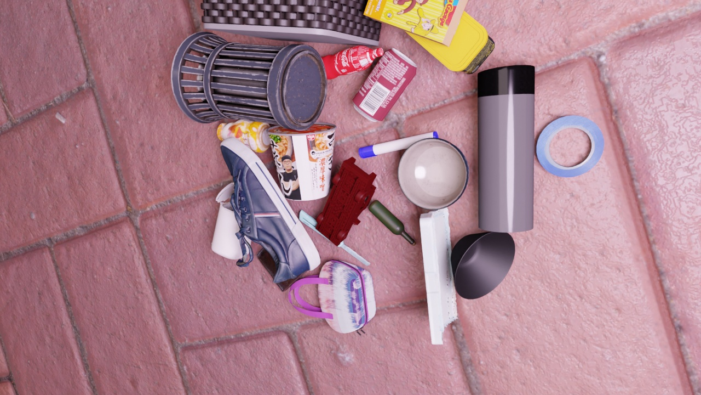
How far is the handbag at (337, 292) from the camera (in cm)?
95.3
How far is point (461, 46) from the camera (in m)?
0.731
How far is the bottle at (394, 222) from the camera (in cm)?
89.0
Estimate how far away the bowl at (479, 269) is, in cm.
81.1
